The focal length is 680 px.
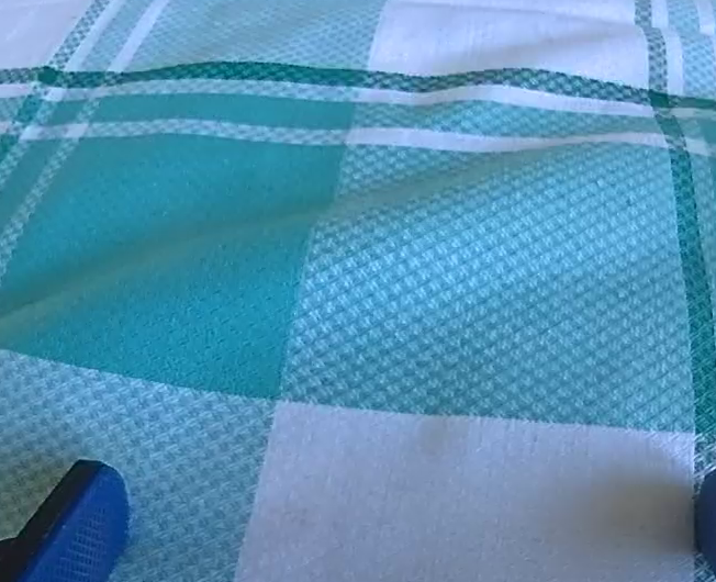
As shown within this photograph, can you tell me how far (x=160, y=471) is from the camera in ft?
0.378

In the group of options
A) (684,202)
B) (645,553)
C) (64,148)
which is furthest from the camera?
(64,148)

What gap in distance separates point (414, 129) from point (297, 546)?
0.100 m

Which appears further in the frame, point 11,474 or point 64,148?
point 64,148

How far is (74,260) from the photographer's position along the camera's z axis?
144 mm

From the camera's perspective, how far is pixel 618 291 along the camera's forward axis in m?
0.131

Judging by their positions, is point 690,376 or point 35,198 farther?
point 35,198

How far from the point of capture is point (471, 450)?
0.375 feet

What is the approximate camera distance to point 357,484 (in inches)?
4.43

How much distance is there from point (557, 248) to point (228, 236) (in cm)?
6.9

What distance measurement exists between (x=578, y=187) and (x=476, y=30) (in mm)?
67

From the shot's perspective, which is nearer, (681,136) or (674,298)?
(674,298)

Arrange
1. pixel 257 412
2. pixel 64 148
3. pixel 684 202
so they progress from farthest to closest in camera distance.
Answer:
pixel 64 148 > pixel 684 202 > pixel 257 412

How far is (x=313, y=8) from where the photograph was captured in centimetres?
19.4

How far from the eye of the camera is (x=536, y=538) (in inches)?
4.12

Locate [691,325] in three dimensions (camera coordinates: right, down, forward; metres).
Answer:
(0.067, 0.007, 0.125)

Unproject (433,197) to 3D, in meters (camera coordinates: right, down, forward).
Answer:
(0.016, -0.020, 0.146)

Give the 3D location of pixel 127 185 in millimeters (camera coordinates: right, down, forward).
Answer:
(-56, -25, 157)

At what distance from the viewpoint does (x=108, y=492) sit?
10.4 cm

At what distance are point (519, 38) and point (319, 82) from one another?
0.194ft

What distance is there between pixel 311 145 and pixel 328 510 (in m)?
0.087

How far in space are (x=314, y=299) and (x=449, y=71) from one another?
79mm

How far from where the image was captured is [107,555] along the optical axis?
0.102 meters
